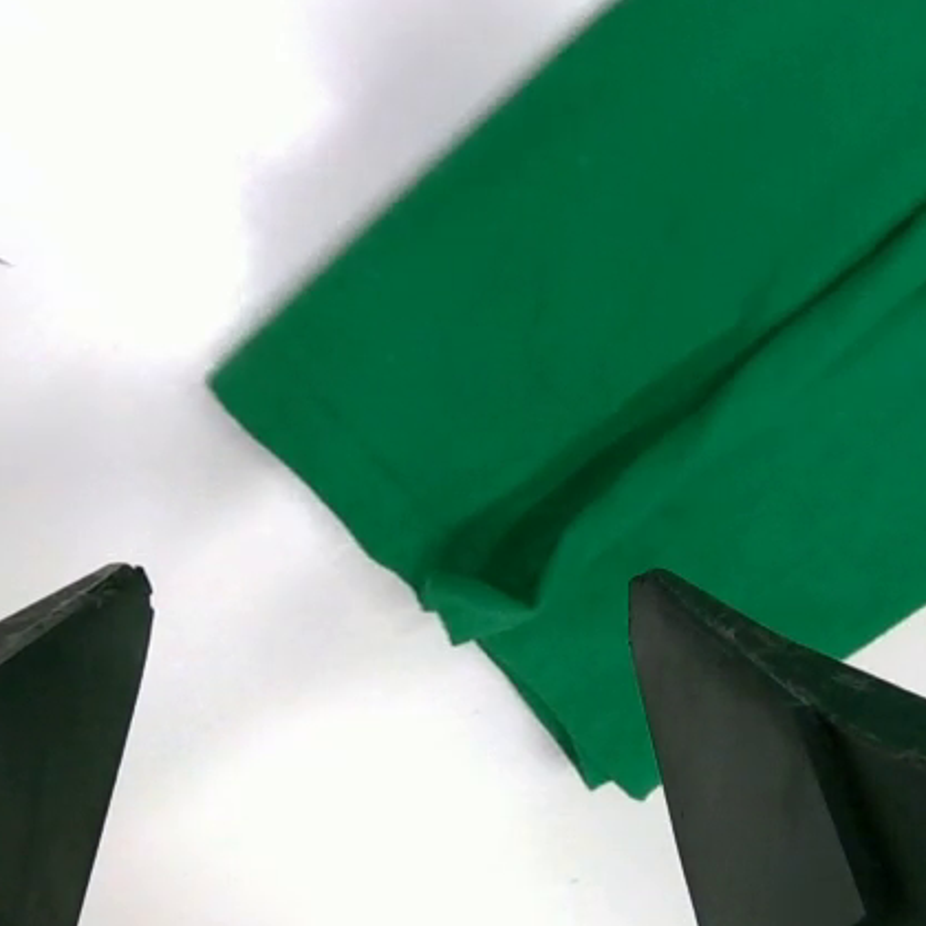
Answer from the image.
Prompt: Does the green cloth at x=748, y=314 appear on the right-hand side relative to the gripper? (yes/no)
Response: yes

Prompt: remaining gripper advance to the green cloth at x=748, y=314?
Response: 10.1 cm

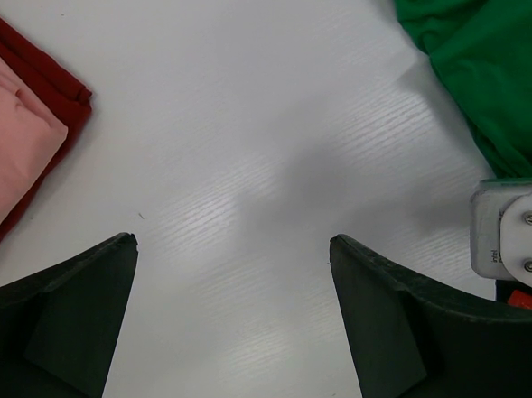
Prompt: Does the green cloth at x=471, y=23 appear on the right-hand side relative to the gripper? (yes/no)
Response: yes

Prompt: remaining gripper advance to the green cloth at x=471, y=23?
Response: 17.0 cm

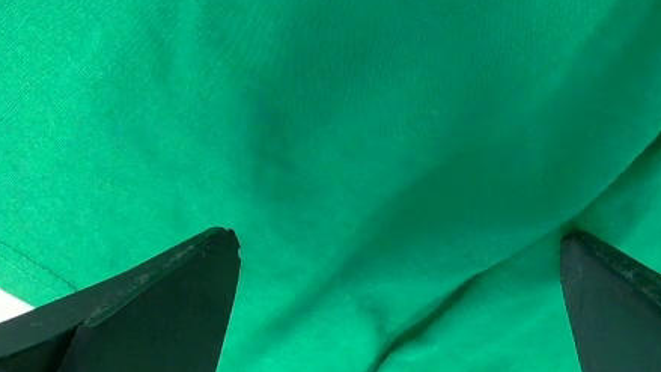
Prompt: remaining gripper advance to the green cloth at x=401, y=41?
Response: 2.4 cm

